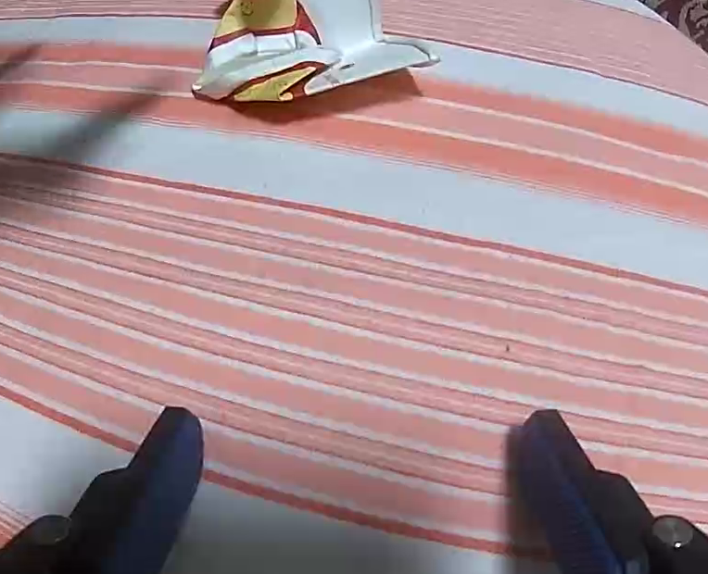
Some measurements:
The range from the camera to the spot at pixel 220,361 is 12.8 centimeters.
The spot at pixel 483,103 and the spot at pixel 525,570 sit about 15.0 centimeters from each other.
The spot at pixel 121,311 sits 13.4 centimeters from the camera.
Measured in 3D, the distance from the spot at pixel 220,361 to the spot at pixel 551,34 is 19.7 centimeters.
